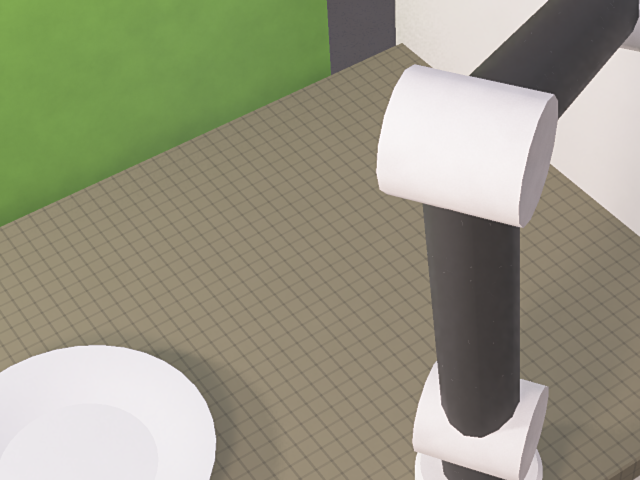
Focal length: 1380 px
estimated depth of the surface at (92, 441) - 118.0 centimeters
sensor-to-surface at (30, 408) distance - 120.4 centimeters
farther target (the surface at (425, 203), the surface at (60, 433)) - the surface at (60, 433)
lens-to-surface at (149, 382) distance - 120.9 centimeters
